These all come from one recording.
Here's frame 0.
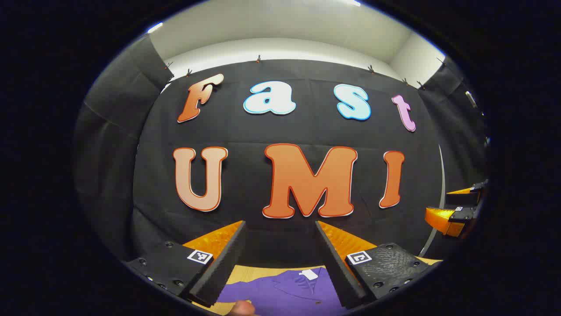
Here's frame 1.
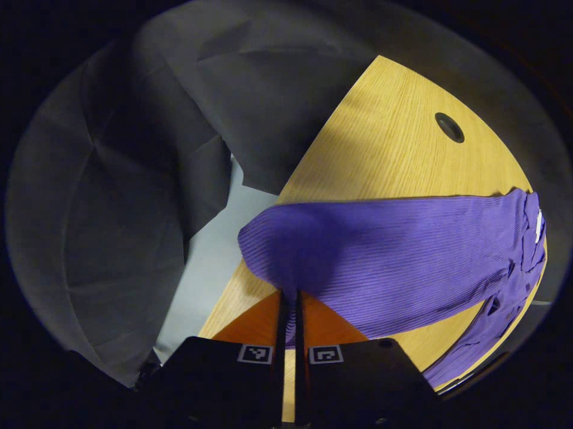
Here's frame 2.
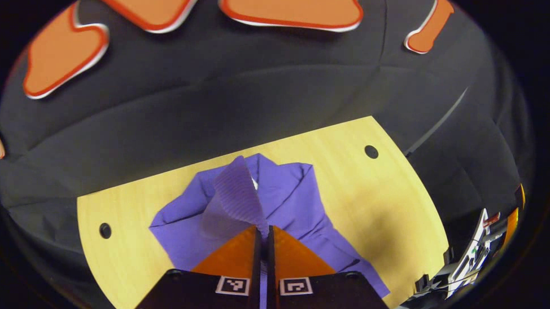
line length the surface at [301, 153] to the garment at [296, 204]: 17.1 centimeters
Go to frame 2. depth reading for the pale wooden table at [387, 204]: 43.6 centimeters
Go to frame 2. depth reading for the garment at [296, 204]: 41.3 centimeters
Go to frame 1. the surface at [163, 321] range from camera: 71.1 centimeters
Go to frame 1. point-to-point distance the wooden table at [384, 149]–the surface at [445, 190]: 8.1 centimeters
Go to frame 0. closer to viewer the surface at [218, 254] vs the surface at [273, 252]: the surface at [218, 254]
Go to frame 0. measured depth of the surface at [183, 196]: 51.6 centimeters
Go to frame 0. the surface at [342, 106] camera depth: 55.2 centimeters
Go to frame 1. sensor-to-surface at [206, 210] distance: 71.1 centimeters
